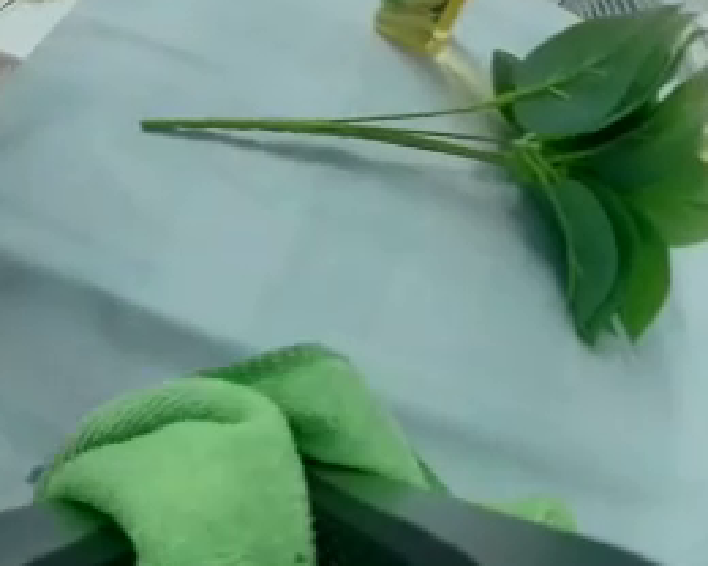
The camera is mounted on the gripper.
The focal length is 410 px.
The direct distance between the surface at (172, 276) and the cloth @ (221, 556) works out to 13.0 cm.
Of the surface at (415, 123) and the cloth @ (221, 556), the more remote from the camera is the surface at (415, 123).
Looking through the camera, the surface at (63, 414) is about 13.4 cm away.
From the surface at (224, 202) to the surface at (55, 200) it is 8.3 cm.
